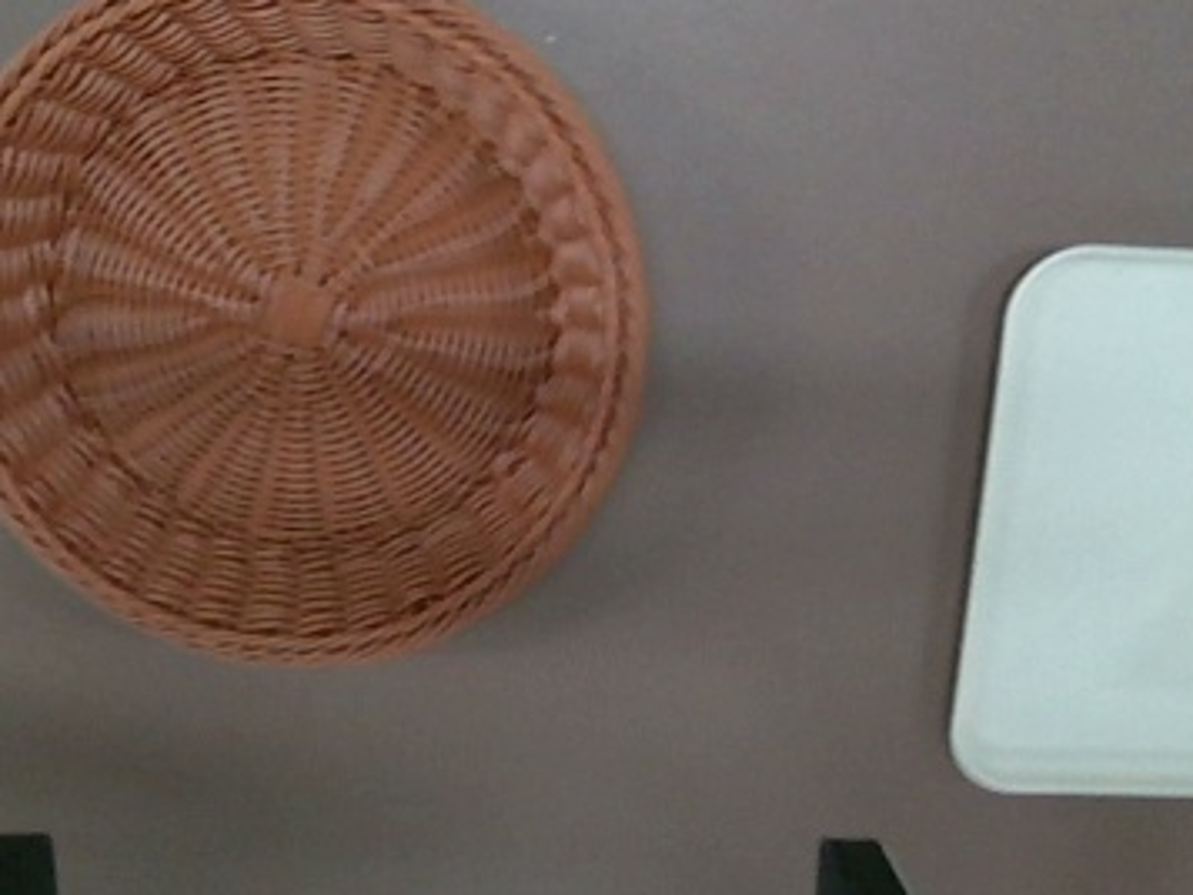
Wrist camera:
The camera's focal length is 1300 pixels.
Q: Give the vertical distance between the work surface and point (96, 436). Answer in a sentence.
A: It's 15 millimeters up.
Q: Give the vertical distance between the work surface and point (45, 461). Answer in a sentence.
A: Its height is 36 millimeters.
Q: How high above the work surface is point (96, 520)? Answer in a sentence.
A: It's 36 millimeters up.
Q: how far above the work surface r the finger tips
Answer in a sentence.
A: I'd estimate 435 millimeters.
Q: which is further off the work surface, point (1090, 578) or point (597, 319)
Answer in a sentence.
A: Point (597, 319) is higher.
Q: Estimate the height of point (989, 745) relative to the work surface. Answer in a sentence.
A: It's 0 millimeters up.
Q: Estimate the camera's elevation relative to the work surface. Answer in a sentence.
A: It's 581 millimeters up.
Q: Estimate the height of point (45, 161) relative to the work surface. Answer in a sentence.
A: It's 30 millimeters up.
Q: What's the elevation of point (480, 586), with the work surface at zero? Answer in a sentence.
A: It's 56 millimeters up.
